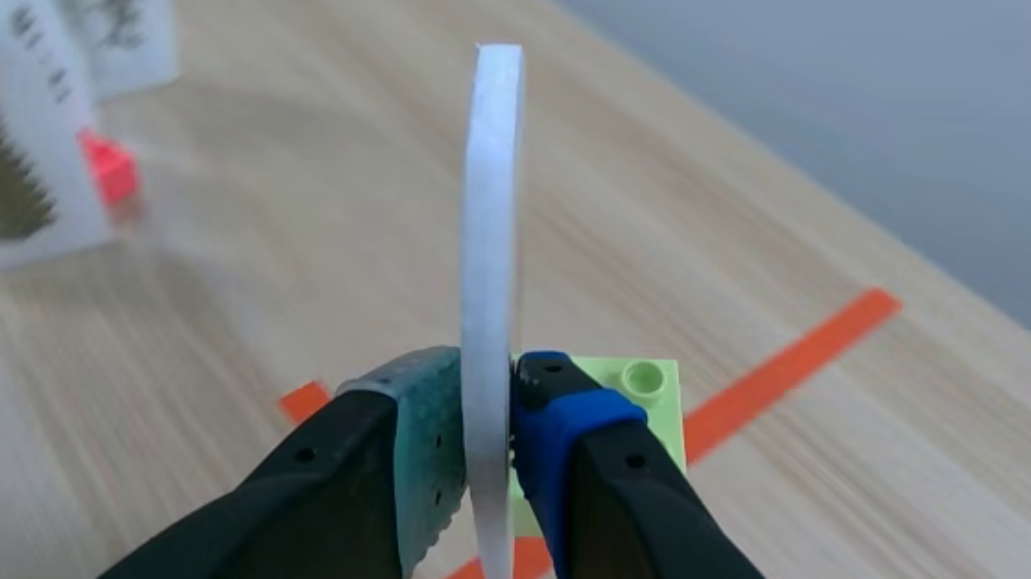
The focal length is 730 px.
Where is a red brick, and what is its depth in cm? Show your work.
Location: (107, 174)
Edge pixels: (101, 137), (125, 199)
Span in pixels = sqrt((125 - 101)**2 + (199 - 137)**2) = 66 px
Actual span ~ 2.9 cm
Depth = focal length * actual span / span in pixels = 730 * 2.9 / 66 = 32.1 cm
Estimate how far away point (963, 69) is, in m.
0.77
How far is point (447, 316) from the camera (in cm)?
34.0
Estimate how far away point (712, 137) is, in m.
0.51
